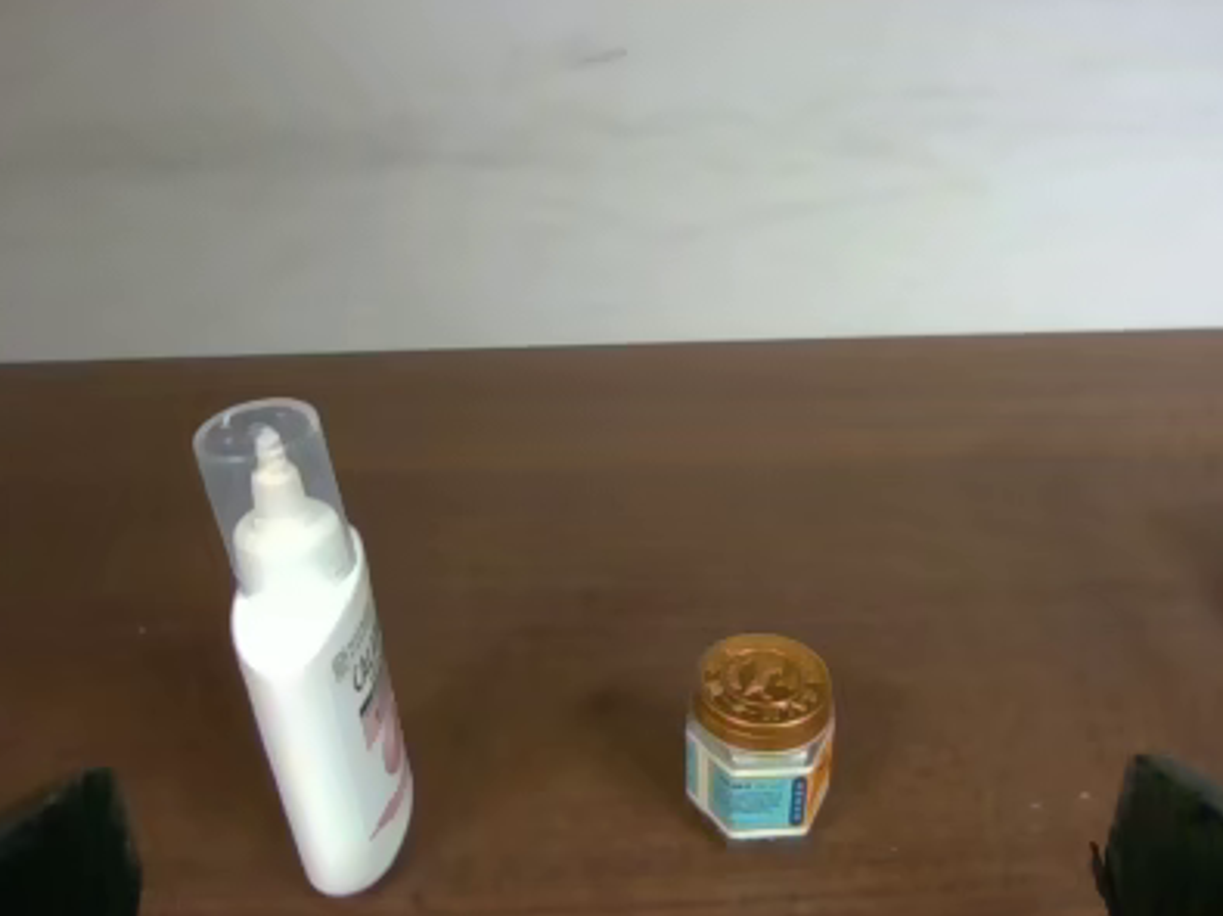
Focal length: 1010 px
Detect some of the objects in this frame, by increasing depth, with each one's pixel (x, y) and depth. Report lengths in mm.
1. white pump bottle: [305, 634]; 240 mm
2. small glass jar: [762, 715]; 280 mm

